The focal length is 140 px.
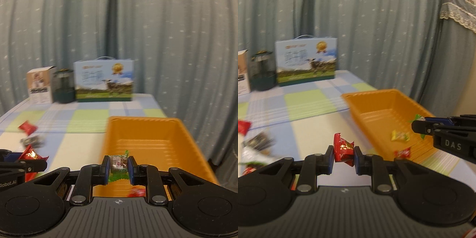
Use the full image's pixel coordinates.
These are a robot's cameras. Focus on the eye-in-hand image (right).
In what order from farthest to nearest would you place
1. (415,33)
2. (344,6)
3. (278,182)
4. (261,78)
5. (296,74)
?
(415,33) > (344,6) > (296,74) > (261,78) > (278,182)

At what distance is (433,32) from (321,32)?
1.071m

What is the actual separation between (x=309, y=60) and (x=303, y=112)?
27.9cm

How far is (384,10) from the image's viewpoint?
2.481 ft

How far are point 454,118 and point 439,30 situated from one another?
1.299m

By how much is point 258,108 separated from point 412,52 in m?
1.184

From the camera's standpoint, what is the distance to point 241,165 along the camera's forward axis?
20.6 cm

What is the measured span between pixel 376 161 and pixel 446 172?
0.295 meters

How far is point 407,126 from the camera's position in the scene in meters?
0.407

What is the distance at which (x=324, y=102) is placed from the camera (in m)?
0.458

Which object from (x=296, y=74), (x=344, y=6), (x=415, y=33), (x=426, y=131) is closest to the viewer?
(x=426, y=131)

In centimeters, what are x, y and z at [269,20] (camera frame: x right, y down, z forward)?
(-46.8, -54.7, 48.6)

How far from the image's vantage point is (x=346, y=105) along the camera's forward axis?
0.460m

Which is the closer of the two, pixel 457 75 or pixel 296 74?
pixel 296 74

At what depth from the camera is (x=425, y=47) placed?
1.105 m

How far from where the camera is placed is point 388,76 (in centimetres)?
116.9

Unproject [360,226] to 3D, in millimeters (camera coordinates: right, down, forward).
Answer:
(3, 40, 39)

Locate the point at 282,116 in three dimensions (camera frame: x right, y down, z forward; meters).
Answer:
(-0.221, -0.006, 0.363)

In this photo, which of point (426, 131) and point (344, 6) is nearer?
point (426, 131)

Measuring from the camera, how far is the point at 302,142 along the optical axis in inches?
11.92

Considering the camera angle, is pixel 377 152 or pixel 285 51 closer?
pixel 377 152

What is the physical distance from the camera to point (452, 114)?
1.196 metres

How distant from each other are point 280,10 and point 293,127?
1.936ft
